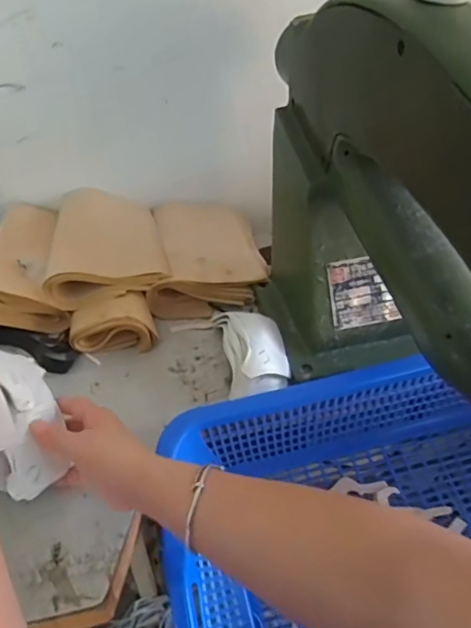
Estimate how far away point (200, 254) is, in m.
0.72
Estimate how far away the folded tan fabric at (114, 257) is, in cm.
71.6
